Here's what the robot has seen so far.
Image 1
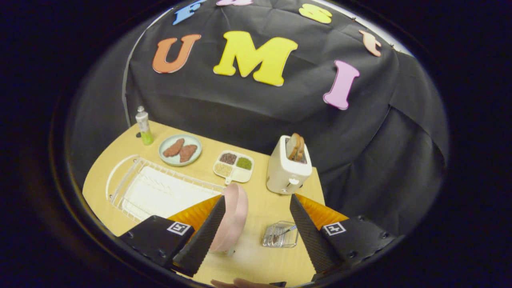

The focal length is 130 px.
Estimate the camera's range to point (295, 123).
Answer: around 0.635 metres
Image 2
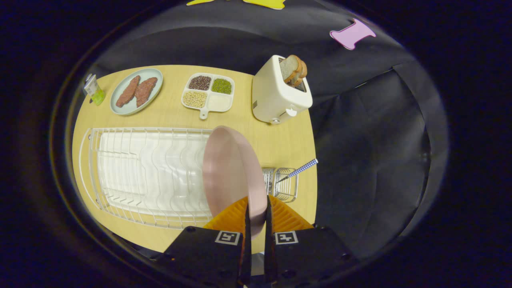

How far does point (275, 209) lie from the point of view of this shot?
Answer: around 0.108 metres
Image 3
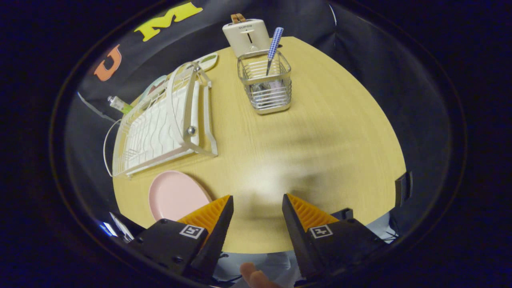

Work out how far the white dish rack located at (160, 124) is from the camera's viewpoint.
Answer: around 0.293 metres
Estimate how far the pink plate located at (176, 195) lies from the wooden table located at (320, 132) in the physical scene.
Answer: around 0.320 metres
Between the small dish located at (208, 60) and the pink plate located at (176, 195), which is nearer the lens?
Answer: the pink plate
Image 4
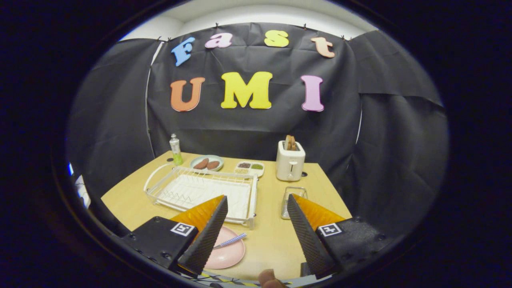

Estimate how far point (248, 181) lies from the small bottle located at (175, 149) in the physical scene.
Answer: around 0.477 metres
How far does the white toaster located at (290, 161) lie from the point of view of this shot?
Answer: around 0.566 metres
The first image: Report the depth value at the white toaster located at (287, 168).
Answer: around 0.402 metres
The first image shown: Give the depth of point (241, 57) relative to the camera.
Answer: around 0.441 metres
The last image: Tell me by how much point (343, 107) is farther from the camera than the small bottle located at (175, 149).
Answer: around 0.135 metres
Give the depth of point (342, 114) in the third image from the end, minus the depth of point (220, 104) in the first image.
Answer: 0.126 metres
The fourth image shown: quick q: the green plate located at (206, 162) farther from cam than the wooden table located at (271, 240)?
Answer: yes
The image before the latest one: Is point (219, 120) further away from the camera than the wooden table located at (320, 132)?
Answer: yes
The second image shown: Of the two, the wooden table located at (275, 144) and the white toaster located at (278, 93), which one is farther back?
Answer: the wooden table
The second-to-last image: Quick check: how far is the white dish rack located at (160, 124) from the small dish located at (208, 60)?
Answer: around 0.320 metres
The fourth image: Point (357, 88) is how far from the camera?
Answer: around 0.704 metres
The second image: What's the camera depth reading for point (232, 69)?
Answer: around 0.477 metres
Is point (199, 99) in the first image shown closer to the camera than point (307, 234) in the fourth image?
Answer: no
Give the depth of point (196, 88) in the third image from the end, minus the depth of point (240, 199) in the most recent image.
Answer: -0.115 metres
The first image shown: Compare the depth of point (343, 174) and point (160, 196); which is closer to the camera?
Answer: point (160, 196)
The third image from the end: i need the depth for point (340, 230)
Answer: around 0.628 metres
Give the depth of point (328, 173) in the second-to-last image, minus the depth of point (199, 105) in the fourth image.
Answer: -0.630 metres
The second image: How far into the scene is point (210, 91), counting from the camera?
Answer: around 0.359 metres
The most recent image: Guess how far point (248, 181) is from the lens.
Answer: around 0.575 metres
